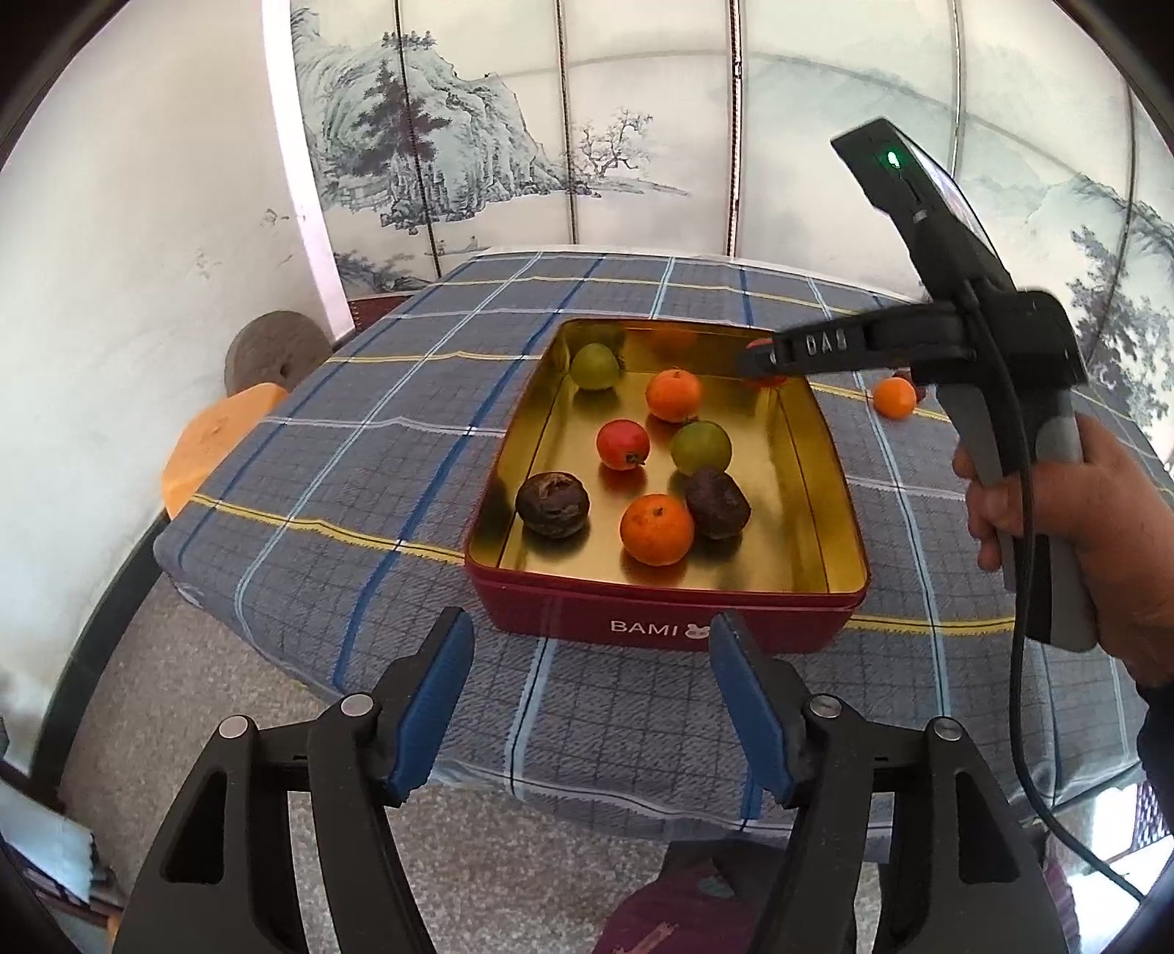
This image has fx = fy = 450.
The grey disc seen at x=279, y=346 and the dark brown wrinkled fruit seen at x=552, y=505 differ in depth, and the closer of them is the dark brown wrinkled fruit.
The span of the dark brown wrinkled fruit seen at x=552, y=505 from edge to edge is 3.9cm.
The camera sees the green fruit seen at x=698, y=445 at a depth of 25.2cm.
